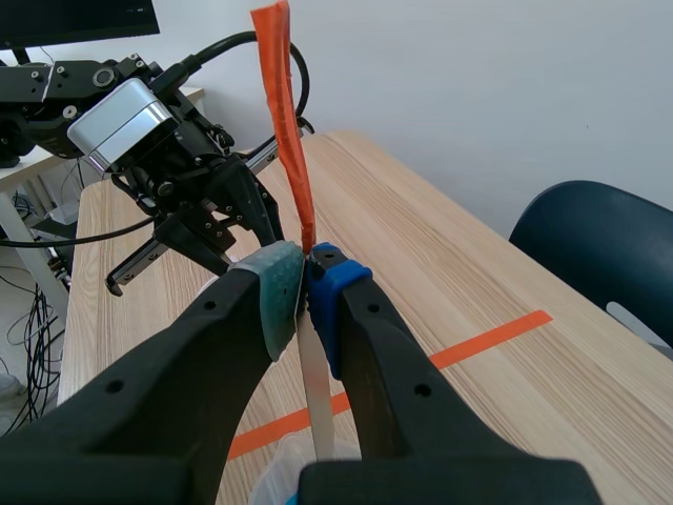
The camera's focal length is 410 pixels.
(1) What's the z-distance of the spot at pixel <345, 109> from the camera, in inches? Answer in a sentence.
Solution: The spot at pixel <345, 109> is at a depth of 43.3 inches.
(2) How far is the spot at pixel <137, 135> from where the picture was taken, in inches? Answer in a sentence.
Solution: Seen from the camera, the spot at pixel <137, 135> lies at a depth of 9.9 inches.
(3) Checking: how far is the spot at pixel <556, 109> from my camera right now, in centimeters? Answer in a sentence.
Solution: From the lens, the spot at pixel <556, 109> is about 86.2 centimeters away.
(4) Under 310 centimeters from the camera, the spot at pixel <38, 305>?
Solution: Yep.
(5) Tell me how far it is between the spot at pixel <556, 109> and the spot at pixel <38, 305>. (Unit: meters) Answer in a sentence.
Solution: The segment joining the spot at pixel <556, 109> and the spot at pixel <38, 305> has a length of 1.512 meters.
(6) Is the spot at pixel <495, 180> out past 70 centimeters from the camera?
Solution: Yep.
